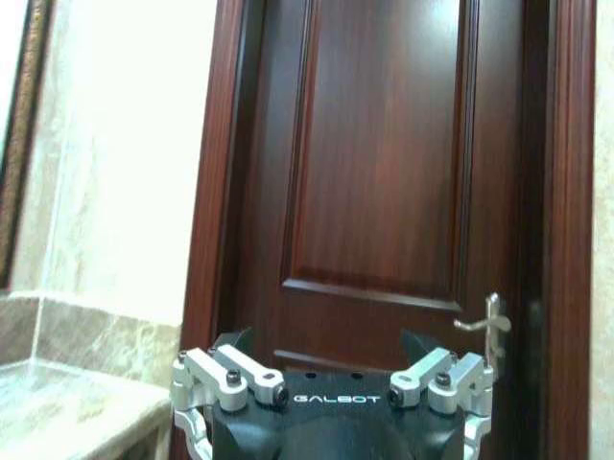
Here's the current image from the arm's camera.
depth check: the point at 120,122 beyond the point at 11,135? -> Yes.
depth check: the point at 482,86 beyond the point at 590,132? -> Yes.
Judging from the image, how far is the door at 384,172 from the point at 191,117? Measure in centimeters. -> Around 48.3 cm.
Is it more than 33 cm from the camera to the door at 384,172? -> Yes.
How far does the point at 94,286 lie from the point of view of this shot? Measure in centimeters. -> Around 74.4 cm.
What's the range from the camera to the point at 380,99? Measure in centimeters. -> Around 79.3 cm.
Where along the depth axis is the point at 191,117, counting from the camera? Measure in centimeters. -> Around 76.0 cm.
